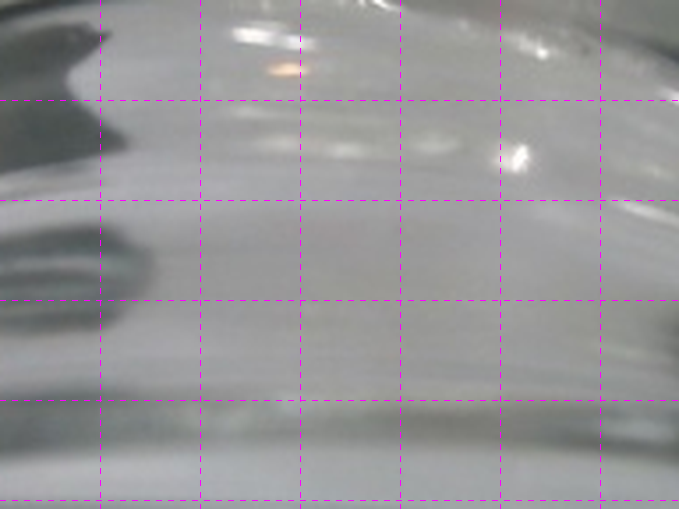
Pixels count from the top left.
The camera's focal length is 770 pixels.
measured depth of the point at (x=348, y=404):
30cm
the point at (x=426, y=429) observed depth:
29cm
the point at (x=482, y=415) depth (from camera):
29cm
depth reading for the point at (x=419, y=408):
29cm
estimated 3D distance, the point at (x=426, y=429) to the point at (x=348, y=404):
3cm
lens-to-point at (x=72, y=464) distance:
34cm
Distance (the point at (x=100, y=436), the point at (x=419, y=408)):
13cm
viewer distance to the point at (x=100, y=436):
33cm
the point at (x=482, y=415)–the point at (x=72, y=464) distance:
17cm
